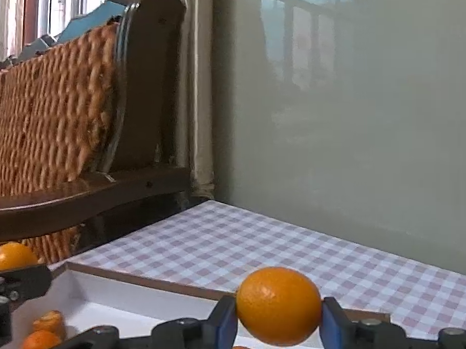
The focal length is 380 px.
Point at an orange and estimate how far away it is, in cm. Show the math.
Pixel: (278, 301)
Opposite edges: (278, 267), (278, 345)
Size in the image = 345 - 267 = 78 px
Actual size ≈ 3.0 cm
Depth = focal length · actual size / size in the image = 380 · 3.0 / 78 = 14.6 cm
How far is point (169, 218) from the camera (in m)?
0.622
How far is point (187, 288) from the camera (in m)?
0.338
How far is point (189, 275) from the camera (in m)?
0.450
